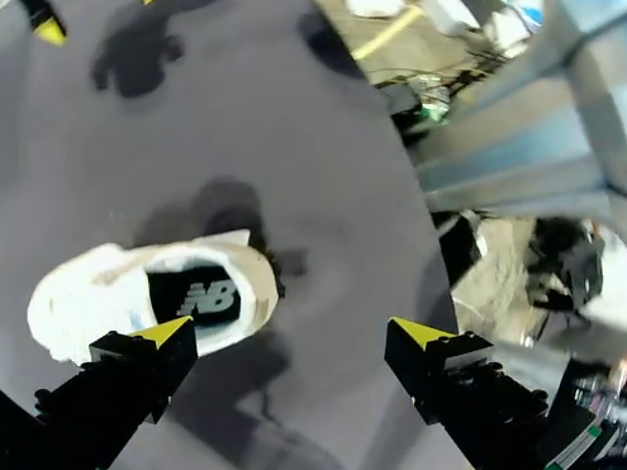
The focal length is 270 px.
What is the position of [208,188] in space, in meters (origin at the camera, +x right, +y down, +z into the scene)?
(-0.111, -0.049, 0.265)

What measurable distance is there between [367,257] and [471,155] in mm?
408

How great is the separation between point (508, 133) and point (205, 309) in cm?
58.2

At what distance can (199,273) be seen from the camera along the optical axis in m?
0.228

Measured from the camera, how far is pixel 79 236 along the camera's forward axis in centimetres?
21.7

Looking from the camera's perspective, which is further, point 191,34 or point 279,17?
point 279,17

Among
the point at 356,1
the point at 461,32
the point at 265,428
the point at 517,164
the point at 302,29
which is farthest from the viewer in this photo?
the point at 461,32

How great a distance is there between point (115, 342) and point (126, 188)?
24.2 cm

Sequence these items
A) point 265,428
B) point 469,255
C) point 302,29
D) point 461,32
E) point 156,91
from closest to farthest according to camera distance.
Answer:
point 156,91 → point 265,428 → point 302,29 → point 469,255 → point 461,32

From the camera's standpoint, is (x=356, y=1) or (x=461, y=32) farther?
(x=461, y=32)

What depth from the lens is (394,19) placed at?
133.5 centimetres

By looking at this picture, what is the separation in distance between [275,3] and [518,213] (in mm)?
695

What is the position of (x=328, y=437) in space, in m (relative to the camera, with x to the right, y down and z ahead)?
(0.027, 0.285, 0.297)

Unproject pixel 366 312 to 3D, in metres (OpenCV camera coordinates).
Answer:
(0.065, 0.094, 0.313)

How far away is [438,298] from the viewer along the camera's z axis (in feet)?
1.139

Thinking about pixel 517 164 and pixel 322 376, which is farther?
pixel 517 164

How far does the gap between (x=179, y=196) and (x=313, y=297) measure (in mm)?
183

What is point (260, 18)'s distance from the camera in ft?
0.933

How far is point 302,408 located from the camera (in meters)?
0.287

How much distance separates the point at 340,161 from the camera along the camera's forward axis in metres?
0.309

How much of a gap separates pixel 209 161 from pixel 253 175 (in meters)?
0.052

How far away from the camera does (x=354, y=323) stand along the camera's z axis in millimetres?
308

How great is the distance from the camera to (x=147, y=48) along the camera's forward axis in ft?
0.784
